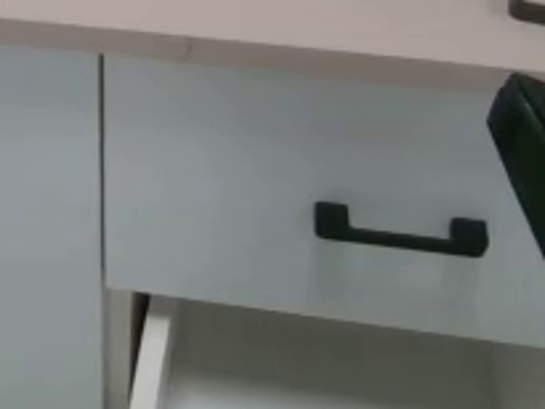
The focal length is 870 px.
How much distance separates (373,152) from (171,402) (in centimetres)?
34.2

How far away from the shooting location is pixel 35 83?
0.495 m

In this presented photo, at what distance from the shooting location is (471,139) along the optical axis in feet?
1.705

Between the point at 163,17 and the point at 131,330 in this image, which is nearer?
the point at 163,17

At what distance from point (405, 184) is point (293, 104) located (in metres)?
0.090

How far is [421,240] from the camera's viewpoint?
0.549 meters

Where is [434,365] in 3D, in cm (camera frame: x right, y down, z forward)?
(13.9, 14.4, 83.3)

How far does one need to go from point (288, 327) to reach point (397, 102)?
37.8 cm

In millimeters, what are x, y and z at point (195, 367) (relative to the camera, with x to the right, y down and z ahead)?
(-72, 147, 788)

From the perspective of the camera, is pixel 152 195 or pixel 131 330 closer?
pixel 152 195

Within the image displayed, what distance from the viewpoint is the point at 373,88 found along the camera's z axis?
495mm

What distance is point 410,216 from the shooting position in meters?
0.564

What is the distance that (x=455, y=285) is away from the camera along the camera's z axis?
1.993 ft

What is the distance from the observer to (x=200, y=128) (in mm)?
518

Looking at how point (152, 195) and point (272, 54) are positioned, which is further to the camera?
point (152, 195)

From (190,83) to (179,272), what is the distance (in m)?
0.165

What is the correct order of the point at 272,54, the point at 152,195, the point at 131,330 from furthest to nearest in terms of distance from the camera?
the point at 131,330
the point at 152,195
the point at 272,54

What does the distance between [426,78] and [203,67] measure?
0.387 ft

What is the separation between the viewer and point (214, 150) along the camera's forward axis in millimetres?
530

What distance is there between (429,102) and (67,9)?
8.06 inches

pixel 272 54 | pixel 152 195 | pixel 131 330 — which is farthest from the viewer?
pixel 131 330

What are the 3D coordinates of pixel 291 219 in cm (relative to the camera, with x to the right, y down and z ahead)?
(0.9, 0.9, 56.8)

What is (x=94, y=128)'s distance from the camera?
51.9cm
